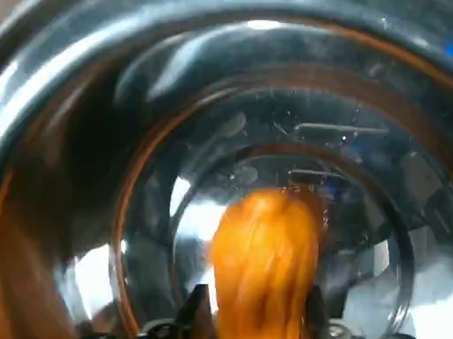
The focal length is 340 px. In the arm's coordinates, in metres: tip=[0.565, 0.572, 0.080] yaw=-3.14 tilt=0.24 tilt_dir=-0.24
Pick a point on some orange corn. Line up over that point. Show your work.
Orange corn: pixel (258, 258)
Where the gripper would land: (258, 299)
Offset right in the picture: about 0.007 m
Offset up in the picture: about 0.027 m
Picture right, in the arm's axes = (cos(yaw), sin(yaw)) = (cos(-3.14), sin(-3.14)) = (-1.000, -0.002)
Picture up, in the arm's axes = (-sin(yaw), cos(yaw)) = (0.002, -1.000)
Move = offset right * picture right + offset up * picture up = 0.007 * (-1.000, -0.002) + 0.027 * (0.002, -1.000) = (-0.007, -0.027) m
Target = tip + move = (0.565, 0.572) + (-0.007, -0.027) = (0.558, 0.545) m
Length of the move = sqrt((-0.007)^2 + (-0.027)^2) = 0.028 m
Lined up before the move (within 0.02 m)? 0.028 >= 0.02, so no
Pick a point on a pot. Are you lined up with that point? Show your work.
Pot: pixel (418, 100)
Where the gripper would land: (258, 299)
Offset right in the picture: about 0.073 m
Offset up in the picture: about 0.094 m
Picture right, in the arm's axes = (cos(yaw), sin(yaw)) = (cos(-3.14), sin(-3.14)) = (-1.000, -0.002)
Picture up, in the arm's axes = (-sin(yaw), cos(yaw)) = (0.002, -1.000)
Move = offset right * picture right + offset up * picture up = 0.073 * (-1.000, -0.002) + 0.094 * (0.002, -1.000) = (-0.073, -0.094) m
Target = tip + move = (0.565, 0.572) + (-0.073, -0.094) = (0.492, 0.478) m
Length of the move = sqrt((-0.073)^2 + (-0.094)^2) = 0.119 m
Lined up (within 0.02 m)? 0.119 >= 0.02, so no
